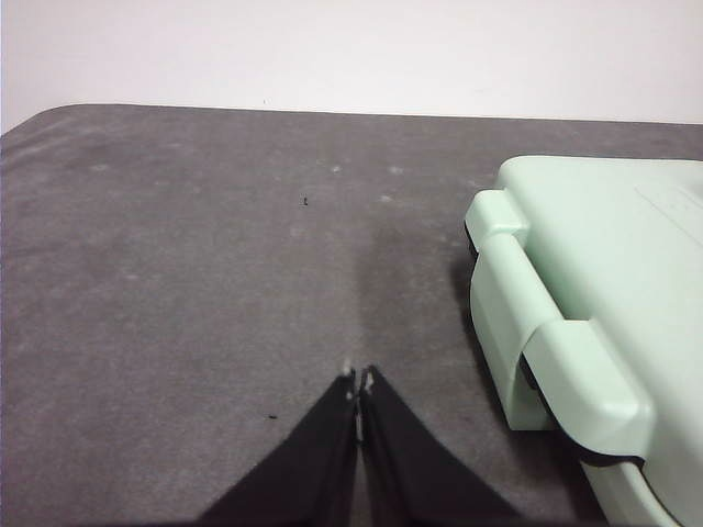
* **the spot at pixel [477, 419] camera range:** 25.9 centimeters
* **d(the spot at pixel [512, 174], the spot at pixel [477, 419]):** 15.4 centimeters
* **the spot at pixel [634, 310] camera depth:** 20.0 centimeters
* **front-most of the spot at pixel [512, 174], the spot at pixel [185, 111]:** the spot at pixel [512, 174]
